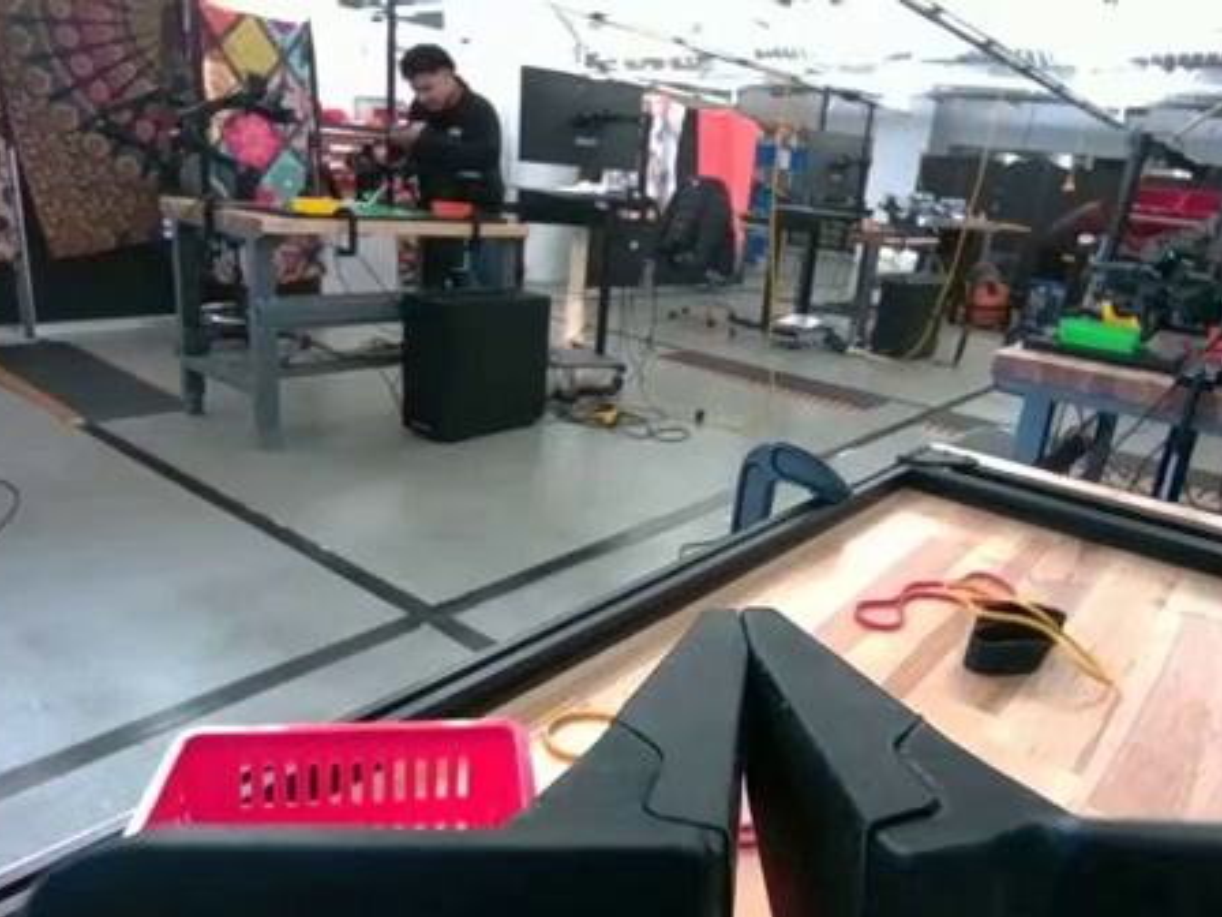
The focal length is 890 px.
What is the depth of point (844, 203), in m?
5.210
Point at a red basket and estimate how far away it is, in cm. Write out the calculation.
Pixel: (372, 776)
Endpoints: (155, 779), (529, 774)
Size in pixels = sqrt((529 - 155)**2 + (779 - 774)**2) = 374 px
True size ~ 11.1 cm
Distance from the camera = focal length * true size / size in pixels = 890 * 11.1 / 374 = 26.4 cm
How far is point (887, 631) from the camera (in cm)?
53.1
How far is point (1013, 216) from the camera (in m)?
4.963
